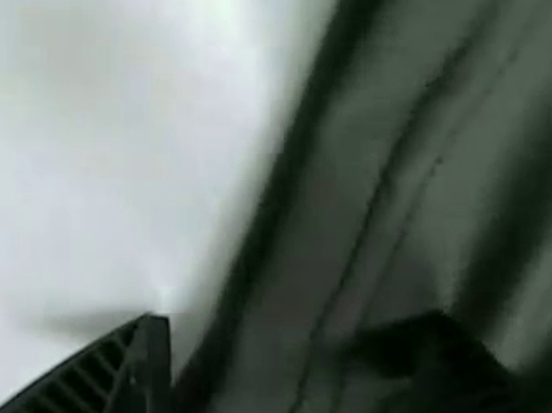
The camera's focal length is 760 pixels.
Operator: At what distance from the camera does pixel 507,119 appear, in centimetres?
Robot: It's 12.3 centimetres away.
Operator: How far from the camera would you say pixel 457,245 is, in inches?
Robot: It's 5.1 inches away.
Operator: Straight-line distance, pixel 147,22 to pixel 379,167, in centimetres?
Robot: Roughly 4.3 centimetres in a straight line.
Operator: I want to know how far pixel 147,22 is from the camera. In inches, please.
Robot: It's roughly 4.7 inches from the lens.
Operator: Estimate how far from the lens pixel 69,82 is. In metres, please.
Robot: Depth: 0.121 metres.
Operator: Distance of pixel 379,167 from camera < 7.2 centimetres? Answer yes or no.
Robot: No.
